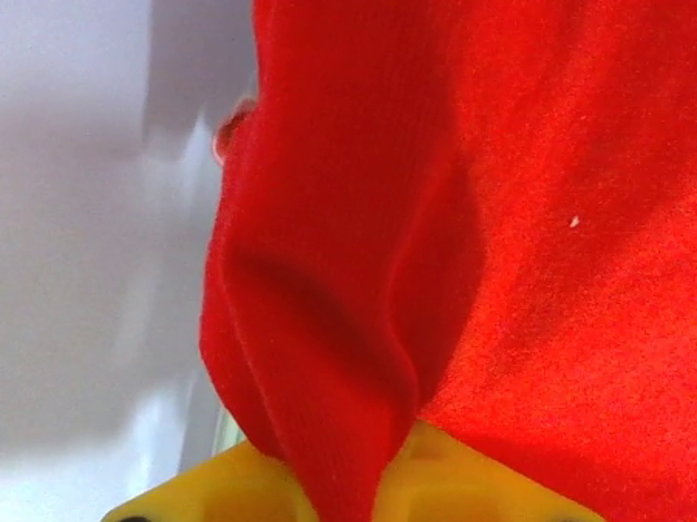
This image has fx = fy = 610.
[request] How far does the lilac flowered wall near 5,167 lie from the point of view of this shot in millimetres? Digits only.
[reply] 212
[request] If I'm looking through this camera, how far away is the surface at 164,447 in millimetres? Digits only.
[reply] 375
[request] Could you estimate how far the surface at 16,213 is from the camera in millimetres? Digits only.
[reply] 222
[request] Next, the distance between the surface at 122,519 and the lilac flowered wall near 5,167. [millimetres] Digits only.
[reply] 186
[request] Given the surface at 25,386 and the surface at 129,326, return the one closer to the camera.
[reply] surface at 25,386
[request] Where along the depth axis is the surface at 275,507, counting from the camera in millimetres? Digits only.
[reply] 72
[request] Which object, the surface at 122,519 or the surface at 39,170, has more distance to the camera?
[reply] surface at 39,170
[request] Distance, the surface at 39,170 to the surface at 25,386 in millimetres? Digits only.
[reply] 96
